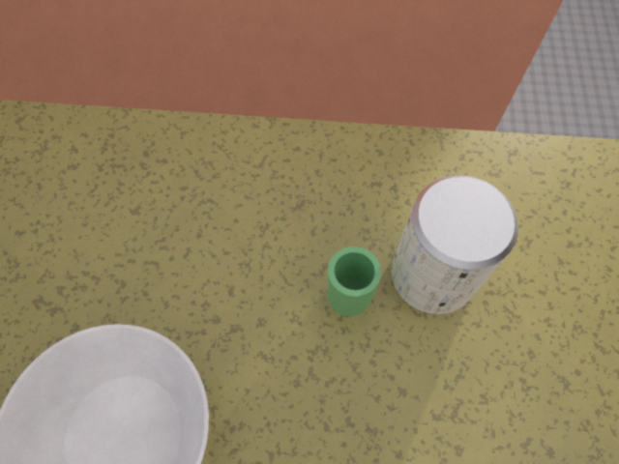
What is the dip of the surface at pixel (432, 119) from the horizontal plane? approximately 90 deg
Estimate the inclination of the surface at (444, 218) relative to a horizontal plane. approximately 0 deg
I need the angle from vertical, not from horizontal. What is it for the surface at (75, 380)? approximately 29 deg
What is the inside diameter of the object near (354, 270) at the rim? approximately 3.1 centimeters
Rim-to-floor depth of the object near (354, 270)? approximately 5.4 centimeters
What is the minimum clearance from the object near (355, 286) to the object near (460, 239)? approximately 1.9 centimeters
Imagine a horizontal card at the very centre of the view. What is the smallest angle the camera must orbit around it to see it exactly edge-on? approximately 64 deg
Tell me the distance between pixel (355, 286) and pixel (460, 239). approximately 12.4 centimeters
